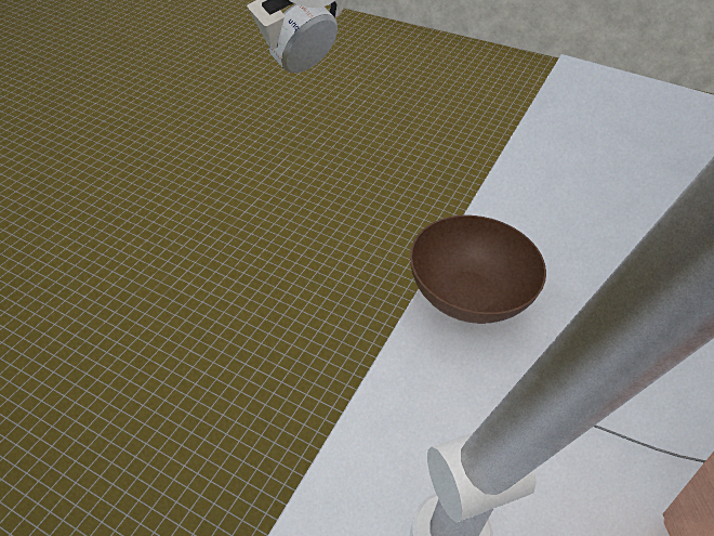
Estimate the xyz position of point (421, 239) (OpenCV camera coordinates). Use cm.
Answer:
(9.5, -4.2, 90.2)

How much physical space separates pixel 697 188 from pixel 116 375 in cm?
169.5

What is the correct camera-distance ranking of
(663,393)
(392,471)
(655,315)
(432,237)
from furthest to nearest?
(432,237) > (663,393) > (392,471) > (655,315)

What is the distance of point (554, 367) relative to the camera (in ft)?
1.108

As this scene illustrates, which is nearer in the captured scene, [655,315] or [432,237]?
[655,315]

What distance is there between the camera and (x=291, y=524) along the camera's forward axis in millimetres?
671

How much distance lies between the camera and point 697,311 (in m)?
0.244

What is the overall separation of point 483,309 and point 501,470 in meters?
0.451

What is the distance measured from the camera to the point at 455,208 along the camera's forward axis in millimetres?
2221

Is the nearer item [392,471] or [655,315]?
[655,315]

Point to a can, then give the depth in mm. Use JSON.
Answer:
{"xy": [304, 38], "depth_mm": 709}

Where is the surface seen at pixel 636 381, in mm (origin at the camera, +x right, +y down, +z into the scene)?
(136, 55, 300)

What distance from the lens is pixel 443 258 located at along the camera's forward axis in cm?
93.5

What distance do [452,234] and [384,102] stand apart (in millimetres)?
1863

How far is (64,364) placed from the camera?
1.702m

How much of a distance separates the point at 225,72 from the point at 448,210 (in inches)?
51.07

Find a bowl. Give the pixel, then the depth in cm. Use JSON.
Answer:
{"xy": [477, 269], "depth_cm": 93.7}

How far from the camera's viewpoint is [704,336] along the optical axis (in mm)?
258

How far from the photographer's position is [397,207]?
87.07 inches
